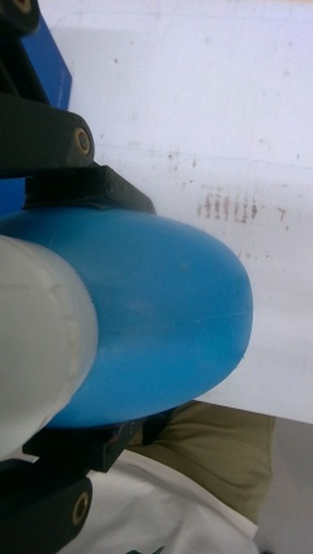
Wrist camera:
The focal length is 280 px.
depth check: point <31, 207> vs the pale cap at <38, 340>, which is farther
point <31, 207>

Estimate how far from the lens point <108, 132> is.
36.6 cm

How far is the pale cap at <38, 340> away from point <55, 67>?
39.1 cm

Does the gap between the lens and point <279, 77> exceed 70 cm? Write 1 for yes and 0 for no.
0

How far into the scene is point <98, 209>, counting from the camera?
8.1 cm

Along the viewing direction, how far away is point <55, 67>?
33.0 cm

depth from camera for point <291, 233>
34.0 cm

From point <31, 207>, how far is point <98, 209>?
1.8 cm

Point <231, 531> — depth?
39.2 cm

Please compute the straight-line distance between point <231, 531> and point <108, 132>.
56.6 cm

